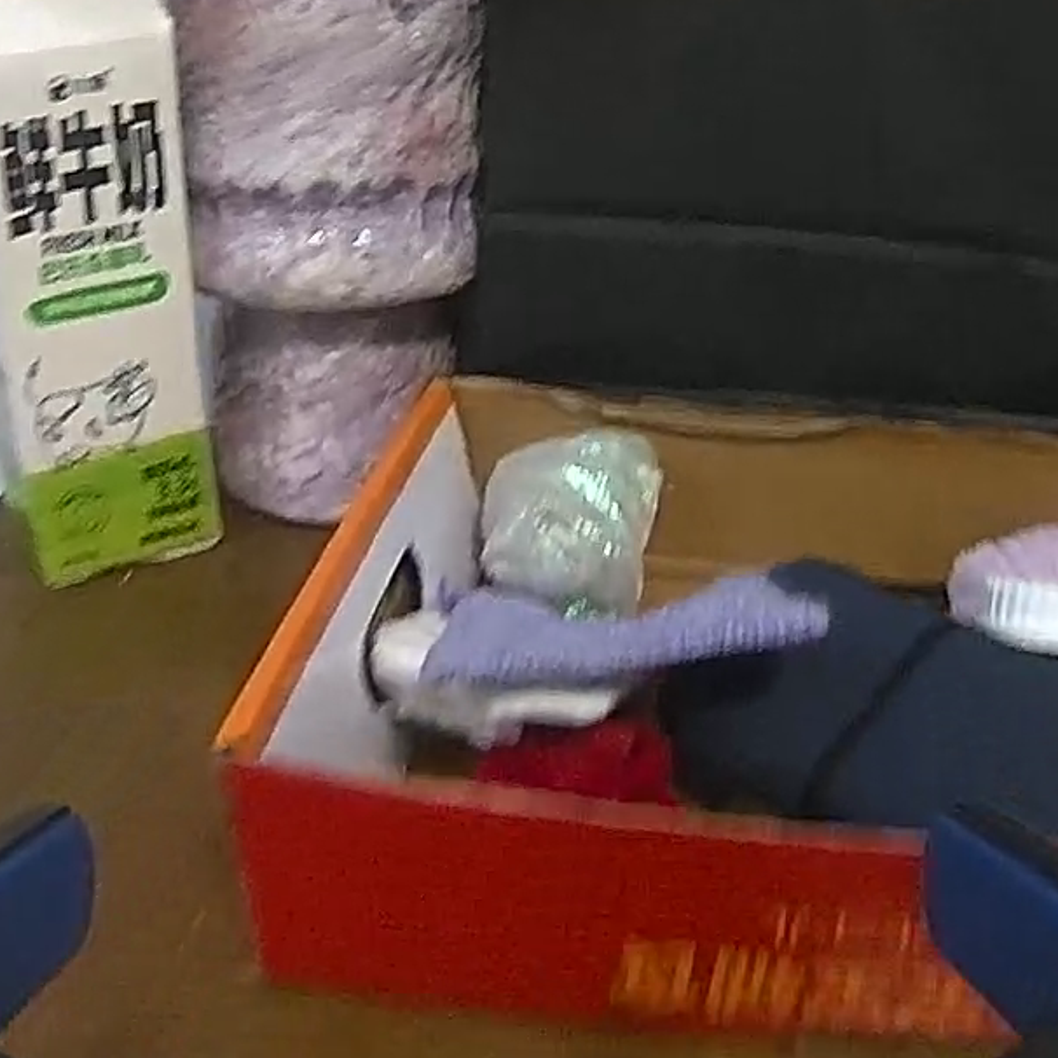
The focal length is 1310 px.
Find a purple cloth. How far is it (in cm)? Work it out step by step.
Pixel: (494, 643)
Opposite edges: (437, 642), (829, 621)
Apparent size = √((829 − 437)² + (642 − 621)²) = 393 px
Physical size ≈ 9.6 cm
Distance = focal length × physical size / apparent size = 1310 × 9.6 / 393 = 32.0 cm
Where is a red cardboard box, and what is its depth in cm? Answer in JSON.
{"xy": [388, 879], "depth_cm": 26.9}
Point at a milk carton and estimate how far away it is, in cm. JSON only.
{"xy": [67, 107], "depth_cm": 40.2}
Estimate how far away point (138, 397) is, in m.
0.46
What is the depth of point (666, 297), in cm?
47.1
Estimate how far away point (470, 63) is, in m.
0.46
